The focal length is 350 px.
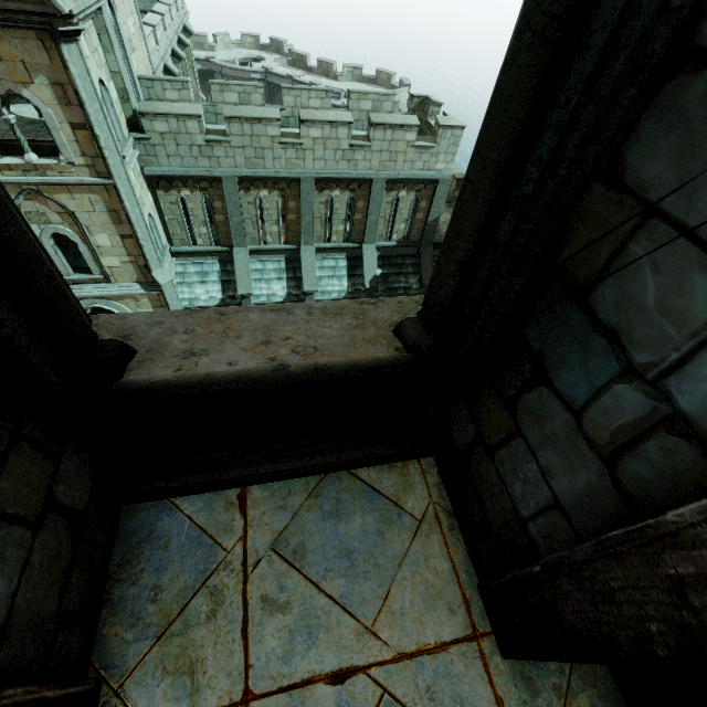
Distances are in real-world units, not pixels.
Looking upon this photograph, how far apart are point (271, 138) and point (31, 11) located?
697 centimetres

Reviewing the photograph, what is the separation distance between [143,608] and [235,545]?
1.69 feet

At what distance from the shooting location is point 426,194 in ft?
56.0

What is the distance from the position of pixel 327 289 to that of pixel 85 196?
10478mm

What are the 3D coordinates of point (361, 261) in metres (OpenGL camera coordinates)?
(0.44, 4.94, -18.92)

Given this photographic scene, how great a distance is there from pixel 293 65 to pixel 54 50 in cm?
4043

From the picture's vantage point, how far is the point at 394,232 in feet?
60.2

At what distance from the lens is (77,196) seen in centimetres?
1185

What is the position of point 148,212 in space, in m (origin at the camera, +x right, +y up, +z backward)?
(-8.17, 5.61, -14.09)

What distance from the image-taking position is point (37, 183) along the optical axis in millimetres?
11312

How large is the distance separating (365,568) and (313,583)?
309 millimetres

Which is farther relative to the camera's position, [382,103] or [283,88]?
[382,103]

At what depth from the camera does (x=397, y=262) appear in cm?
1934

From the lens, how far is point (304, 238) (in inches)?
680

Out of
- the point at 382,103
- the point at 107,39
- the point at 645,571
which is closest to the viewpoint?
the point at 645,571

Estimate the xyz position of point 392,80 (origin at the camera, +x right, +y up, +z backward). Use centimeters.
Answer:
(426, 2973, -3844)

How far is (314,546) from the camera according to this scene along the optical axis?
212 cm

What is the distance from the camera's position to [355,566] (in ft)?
6.82

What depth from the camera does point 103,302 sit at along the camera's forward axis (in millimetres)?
14867

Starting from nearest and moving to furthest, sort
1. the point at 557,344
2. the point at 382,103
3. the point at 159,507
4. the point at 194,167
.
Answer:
the point at 557,344, the point at 159,507, the point at 194,167, the point at 382,103

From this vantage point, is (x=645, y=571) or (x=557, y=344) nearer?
(x=645, y=571)

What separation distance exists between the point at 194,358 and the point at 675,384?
6.19 ft

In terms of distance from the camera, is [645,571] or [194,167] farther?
[194,167]
